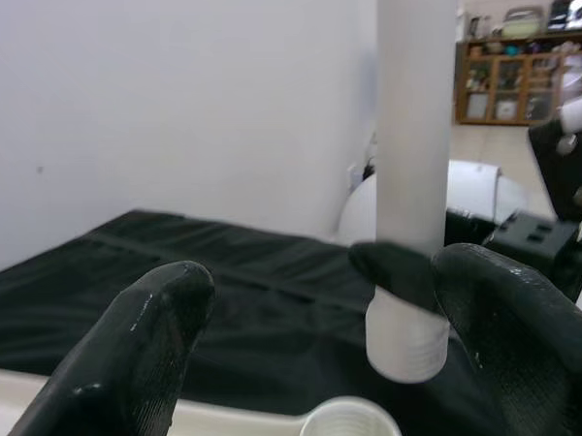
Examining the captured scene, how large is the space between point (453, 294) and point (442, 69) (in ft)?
0.38

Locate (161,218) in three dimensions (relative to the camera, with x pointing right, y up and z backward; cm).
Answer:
(-20.5, 0.0, -62.2)

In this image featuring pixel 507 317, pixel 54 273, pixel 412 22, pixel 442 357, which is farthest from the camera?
pixel 54 273

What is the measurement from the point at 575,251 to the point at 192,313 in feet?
0.60

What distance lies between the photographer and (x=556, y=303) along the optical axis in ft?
0.22

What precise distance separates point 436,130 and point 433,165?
0.02 m

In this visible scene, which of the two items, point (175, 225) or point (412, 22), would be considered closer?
point (412, 22)

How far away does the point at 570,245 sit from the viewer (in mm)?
180

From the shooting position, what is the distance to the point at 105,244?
0.55 m

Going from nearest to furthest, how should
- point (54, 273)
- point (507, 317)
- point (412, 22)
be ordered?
point (507, 317) < point (412, 22) < point (54, 273)

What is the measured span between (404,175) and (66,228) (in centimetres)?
51.4

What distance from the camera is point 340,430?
25.7 cm

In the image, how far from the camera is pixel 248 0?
80.3 cm

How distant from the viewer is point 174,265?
9.3 cm

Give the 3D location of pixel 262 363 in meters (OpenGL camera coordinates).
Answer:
(-0.024, -0.121, -0.327)

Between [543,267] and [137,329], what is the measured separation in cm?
16.7

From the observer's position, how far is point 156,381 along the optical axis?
7.0cm

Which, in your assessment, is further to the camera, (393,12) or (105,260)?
(105,260)

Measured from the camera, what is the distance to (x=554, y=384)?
6.3 centimetres

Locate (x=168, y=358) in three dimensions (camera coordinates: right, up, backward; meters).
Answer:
(-0.023, -0.027, -0.075)

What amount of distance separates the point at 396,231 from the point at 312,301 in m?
0.22

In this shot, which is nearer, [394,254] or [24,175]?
[394,254]

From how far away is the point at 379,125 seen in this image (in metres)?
0.18
